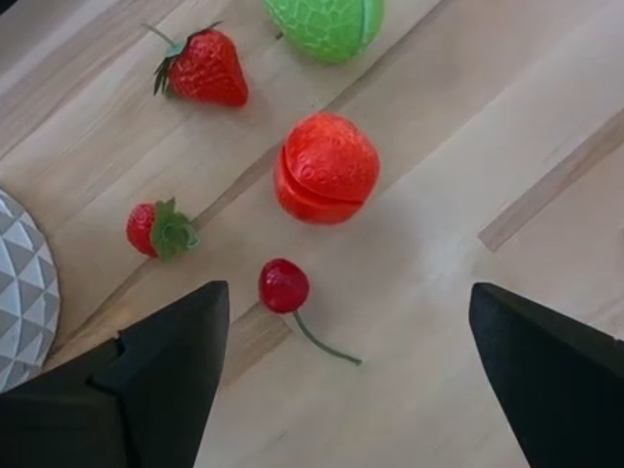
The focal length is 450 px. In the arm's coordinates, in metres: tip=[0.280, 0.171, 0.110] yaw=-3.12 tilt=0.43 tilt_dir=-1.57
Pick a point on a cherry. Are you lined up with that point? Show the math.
Cherry: pixel (284, 286)
Spot straight below the gripper: (330, 280)
Offset right in the picture: about -0.021 m
Offset up in the picture: about -0.003 m
Picture right, in the arm's axes = (cos(yaw), sin(yaw)) = (cos(-3.12), sin(-3.12)) = (-1.000, -0.022)
Picture up, in the arm's axes = (-sin(yaw), cos(yaw)) = (0.022, -1.000)
Move = offset right * picture right + offset up * picture up = -0.021 * (-1.000, -0.022) + (-0.003) * (0.022, -1.000) = (0.021, 0.003) m
Target = tip + move = (0.280, 0.171) + (0.021, 0.003) = (0.301, 0.174) m
Length of the move = sqrt(0.021^2 + 0.003^2) = 0.021 m
Lined up (within 0.02 m)? 0.021 >= 0.02, so no
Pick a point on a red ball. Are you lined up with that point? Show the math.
Red ball: pixel (328, 170)
Spot straight below the gripper: (330, 280)
Offset right in the picture: about -0.003 m
Offset up in the picture: about 0.044 m
Picture right, in the arm's axes = (cos(yaw), sin(yaw)) = (cos(-3.12), sin(-3.12)) = (-1.000, -0.022)
Picture up, in the arm's axes = (-sin(yaw), cos(yaw)) = (0.022, -1.000)
Move = offset right * picture right + offset up * picture up = -0.003 * (-1.000, -0.022) + 0.044 * (0.022, -1.000) = (0.004, -0.044) m
Target = tip + move = (0.280, 0.171) + (0.004, -0.044) = (0.284, 0.127) m
Length of the move = sqrt(0.004^2 + (-0.044)^2) = 0.044 m
Lined up (within 0.02 m)? 0.044 >= 0.02, so no
